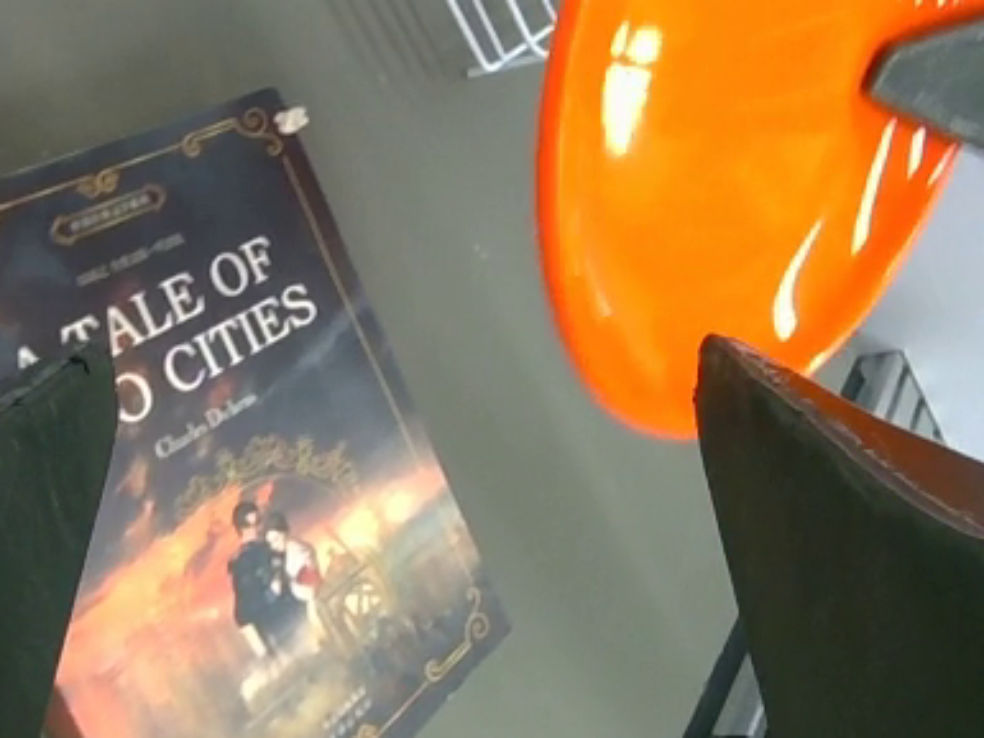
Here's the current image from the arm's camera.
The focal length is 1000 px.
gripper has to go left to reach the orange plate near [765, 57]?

Nope

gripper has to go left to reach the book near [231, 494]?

Yep

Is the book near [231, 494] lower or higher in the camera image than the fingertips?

Lower

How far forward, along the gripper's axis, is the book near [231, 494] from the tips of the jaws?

4.9 centimetres

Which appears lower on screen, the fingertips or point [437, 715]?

Point [437, 715]

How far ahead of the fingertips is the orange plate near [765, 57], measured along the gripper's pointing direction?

8.1 centimetres

